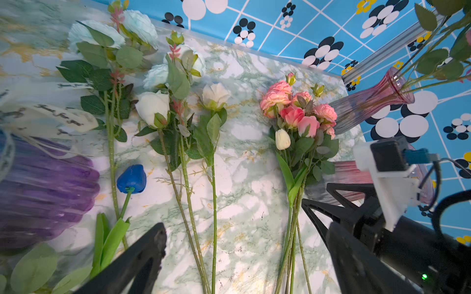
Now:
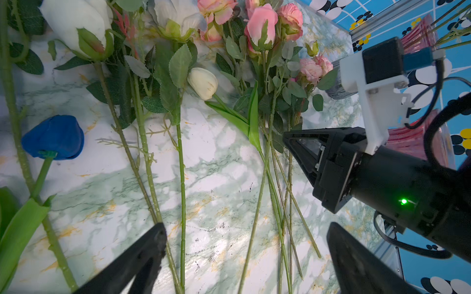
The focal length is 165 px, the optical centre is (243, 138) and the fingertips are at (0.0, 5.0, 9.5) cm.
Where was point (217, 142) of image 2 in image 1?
[233, 178]
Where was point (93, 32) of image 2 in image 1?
[162, 114]
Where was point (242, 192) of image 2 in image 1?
[255, 220]
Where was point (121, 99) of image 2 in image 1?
[172, 151]
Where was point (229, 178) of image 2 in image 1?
[244, 208]
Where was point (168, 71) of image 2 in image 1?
[205, 131]
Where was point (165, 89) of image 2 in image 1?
[200, 143]
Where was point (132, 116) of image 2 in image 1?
[179, 162]
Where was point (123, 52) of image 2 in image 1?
[174, 122]
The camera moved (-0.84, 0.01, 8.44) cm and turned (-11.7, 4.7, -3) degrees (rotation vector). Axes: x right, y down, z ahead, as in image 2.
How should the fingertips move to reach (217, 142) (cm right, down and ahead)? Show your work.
Same point in image 1: (233, 178)
Lens distortion: small
With the camera's turn undone = (233, 178) rotated by (11.7, -4.7, 3) degrees = (219, 143)
Parallax in x = 219 - 217 = 2 px, too small to triangulate
Depth by eye ~ 27.2 cm
Right of the camera = (x - centre x) * depth / focal length = (217 - 243) * 27.2 / 165 = -4.3 cm
Down from the camera = (y - centre y) * depth / focal length = (142 - 138) * 27.2 / 165 = 0.7 cm
From the fingertips = (right, down, depth) - fingertips = (-4.3, 0.7, 27.2) - (0.0, 5.0, 9.5) = (-4.3, -4.3, 17.7) cm
Between the fingers? no
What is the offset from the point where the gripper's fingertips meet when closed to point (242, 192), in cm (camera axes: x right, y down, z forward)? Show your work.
Same point in image 1: (255, 220)
Lens distortion: small, but non-square pixels can throw off triangulation
Depth by eye ~ 28.6 cm
Right of the camera ~ -0.2 cm
Down from the camera ~ 8.8 cm
From the fingertips = (right, down, depth) - fingertips = (-0.2, 8.8, 28.6) - (0.0, 5.0, 9.5) = (-0.2, 3.8, 19.1) cm
Between the fingers? no
